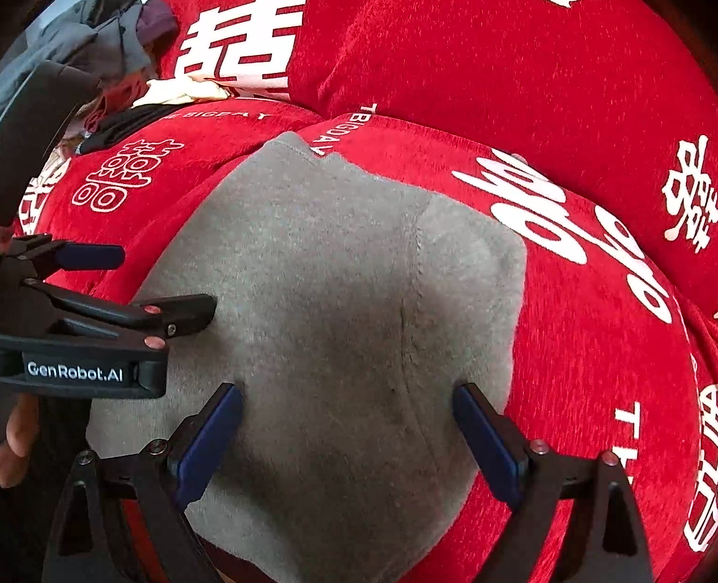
> depth check: the spot at (433, 177) beyond the spot at (342, 407)?
yes
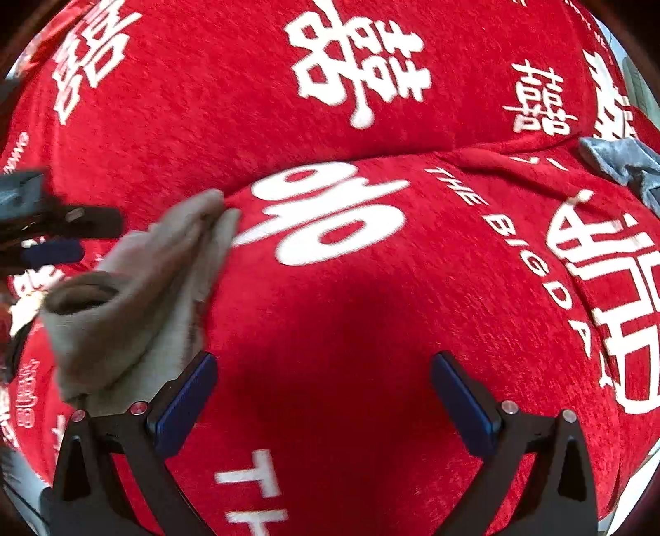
> depth check: the spot at (367, 273) beyond the spot at (266, 186)?
no
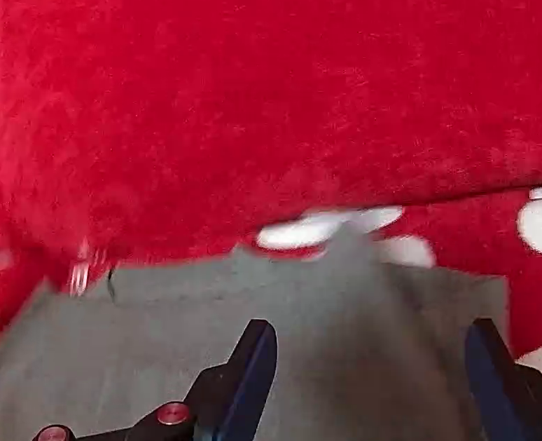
> depth check: the spot at (59, 347) beyond the spot at (444, 372)?
yes
